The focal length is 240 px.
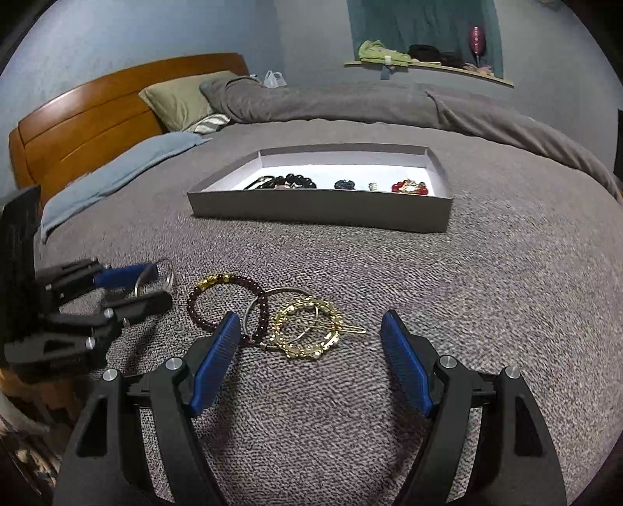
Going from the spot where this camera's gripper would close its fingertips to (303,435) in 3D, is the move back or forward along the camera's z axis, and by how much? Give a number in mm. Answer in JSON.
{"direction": "back", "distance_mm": 36}

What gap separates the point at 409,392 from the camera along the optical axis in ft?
0.235

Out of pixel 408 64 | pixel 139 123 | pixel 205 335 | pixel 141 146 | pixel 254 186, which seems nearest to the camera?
pixel 205 335

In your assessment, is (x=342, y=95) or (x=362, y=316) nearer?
(x=362, y=316)

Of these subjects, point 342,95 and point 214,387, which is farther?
point 342,95

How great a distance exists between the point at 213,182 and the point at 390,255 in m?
0.263

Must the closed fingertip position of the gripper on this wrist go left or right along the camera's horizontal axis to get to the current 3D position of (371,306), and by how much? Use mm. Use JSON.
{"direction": "right", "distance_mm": 37}

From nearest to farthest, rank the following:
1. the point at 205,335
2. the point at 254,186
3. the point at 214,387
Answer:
1. the point at 214,387
2. the point at 205,335
3. the point at 254,186

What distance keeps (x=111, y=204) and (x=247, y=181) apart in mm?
397

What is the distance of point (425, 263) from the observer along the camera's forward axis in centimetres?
15.9

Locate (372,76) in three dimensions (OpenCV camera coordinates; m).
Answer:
(0.608, -1.679, 1.731)

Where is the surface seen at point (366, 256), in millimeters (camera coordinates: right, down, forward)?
(43, 1, 174)

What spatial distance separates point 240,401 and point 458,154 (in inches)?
20.35

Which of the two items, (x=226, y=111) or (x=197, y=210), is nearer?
(x=197, y=210)

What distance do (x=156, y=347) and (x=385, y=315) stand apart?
0.495 ft

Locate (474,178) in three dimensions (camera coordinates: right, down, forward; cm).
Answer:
(24.9, -11.6, 28.3)

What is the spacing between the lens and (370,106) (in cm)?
67.3

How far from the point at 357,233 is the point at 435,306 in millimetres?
95

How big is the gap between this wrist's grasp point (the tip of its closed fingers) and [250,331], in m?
0.037

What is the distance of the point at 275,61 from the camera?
5.839ft

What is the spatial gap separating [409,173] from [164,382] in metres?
0.354

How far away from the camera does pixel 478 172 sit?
0.301 metres

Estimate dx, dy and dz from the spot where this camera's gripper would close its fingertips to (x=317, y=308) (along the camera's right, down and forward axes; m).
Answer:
(0.005, -0.005, 0.010)

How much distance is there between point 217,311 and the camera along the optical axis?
15.1cm

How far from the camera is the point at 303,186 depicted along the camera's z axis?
29.8 cm

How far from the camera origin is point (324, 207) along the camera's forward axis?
0.698 ft

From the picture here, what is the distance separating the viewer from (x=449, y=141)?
46.2 centimetres
